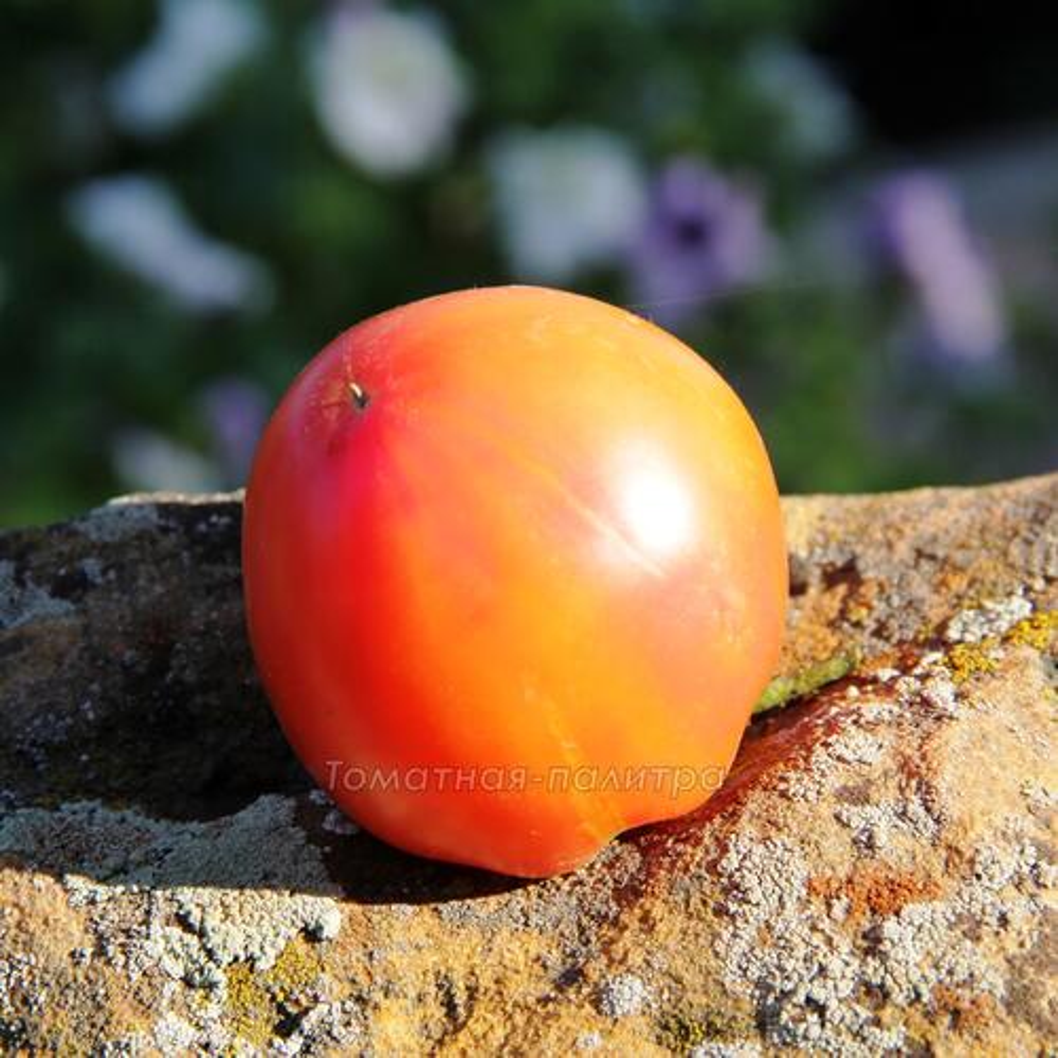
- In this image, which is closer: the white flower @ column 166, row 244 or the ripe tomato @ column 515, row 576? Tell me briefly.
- The ripe tomato, it seems.
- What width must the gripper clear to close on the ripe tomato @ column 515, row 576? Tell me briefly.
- Roughly 7.9 centimetres.
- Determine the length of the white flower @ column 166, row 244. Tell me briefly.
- I'd guess 5.7 centimetres.
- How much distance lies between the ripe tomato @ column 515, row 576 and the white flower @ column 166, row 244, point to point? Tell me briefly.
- About 32.5 centimetres, straight-line.
